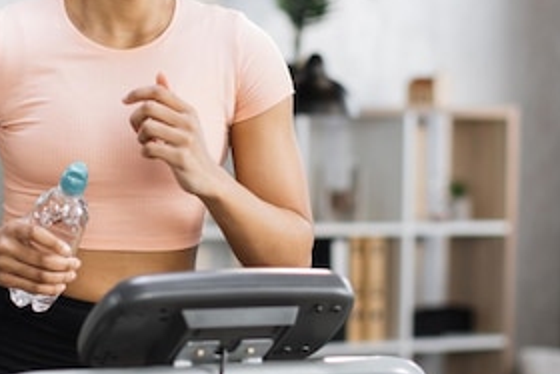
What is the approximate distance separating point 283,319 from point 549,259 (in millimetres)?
4218

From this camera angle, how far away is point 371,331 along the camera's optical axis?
5.02 m

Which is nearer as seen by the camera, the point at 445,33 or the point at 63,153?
the point at 63,153

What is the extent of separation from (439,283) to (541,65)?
91cm

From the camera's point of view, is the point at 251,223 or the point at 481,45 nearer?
the point at 251,223

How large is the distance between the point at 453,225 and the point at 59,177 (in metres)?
3.33

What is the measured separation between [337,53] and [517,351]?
1.26 m

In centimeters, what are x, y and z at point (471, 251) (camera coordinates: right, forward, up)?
(65, 544, -22)

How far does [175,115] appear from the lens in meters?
1.73

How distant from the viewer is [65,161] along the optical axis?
6.22ft

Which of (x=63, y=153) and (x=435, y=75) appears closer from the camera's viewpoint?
(x=63, y=153)

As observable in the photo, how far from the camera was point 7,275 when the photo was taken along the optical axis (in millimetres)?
1733

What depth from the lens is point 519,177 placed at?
563cm

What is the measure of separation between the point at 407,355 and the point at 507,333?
34 cm

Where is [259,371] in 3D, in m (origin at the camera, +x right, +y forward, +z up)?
(-0.02, 1.63, -0.19)

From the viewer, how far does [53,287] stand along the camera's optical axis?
1.73 m

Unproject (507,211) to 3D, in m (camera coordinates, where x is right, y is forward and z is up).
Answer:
(0.74, 5.21, -0.08)

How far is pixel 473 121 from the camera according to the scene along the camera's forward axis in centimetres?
542

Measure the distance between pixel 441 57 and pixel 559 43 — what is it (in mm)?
492

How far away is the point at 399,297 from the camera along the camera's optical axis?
507cm

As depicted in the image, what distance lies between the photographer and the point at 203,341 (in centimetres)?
159
